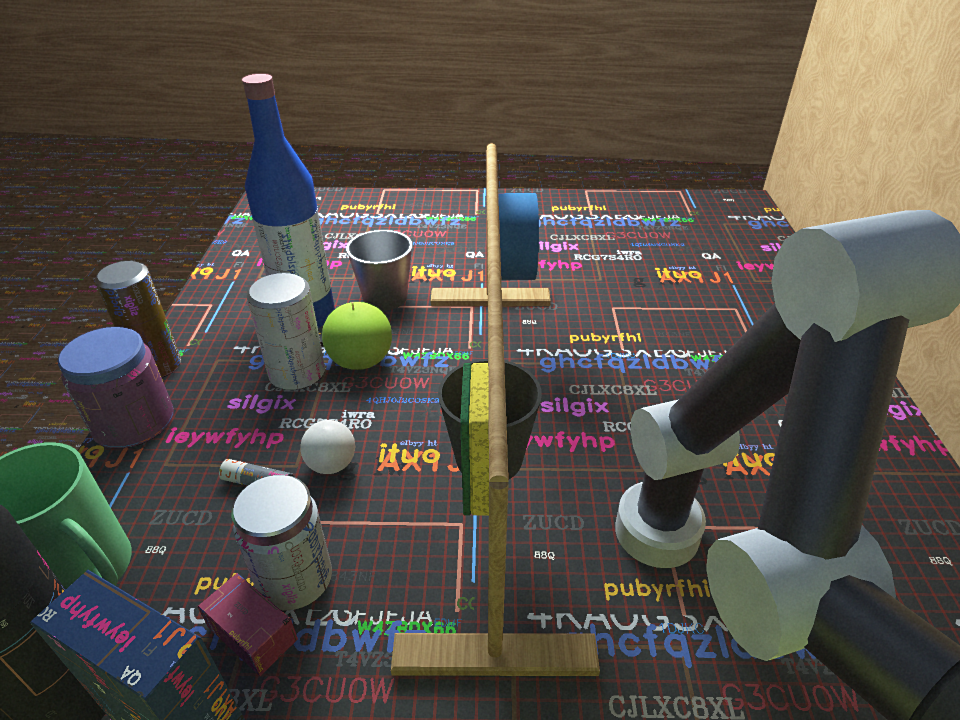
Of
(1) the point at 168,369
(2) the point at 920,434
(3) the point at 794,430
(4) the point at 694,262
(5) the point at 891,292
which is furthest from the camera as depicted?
(4) the point at 694,262

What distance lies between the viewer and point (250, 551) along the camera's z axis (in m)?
0.506

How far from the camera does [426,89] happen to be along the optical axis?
3017 millimetres

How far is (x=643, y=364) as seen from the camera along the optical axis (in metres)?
0.806

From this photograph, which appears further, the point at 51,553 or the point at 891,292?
the point at 51,553

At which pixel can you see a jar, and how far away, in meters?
(282, 541), 0.503 meters

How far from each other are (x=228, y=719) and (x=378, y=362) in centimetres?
43.4

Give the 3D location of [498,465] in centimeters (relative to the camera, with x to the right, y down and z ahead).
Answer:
(1.1, 6.2, 39.6)

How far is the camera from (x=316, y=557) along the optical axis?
539mm

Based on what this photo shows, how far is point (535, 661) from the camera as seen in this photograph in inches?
20.29

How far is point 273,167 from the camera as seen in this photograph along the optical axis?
2.400 feet

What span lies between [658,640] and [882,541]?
243mm

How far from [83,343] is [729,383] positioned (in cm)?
61.0

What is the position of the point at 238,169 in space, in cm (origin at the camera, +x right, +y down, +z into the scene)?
(-109.5, -86.3, 303.4)

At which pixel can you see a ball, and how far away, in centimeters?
(327, 447), 64.2 centimeters

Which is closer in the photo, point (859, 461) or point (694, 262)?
point (859, 461)

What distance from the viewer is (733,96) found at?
2886 millimetres

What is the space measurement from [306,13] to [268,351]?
8.682 ft

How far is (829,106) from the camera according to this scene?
3.116 ft
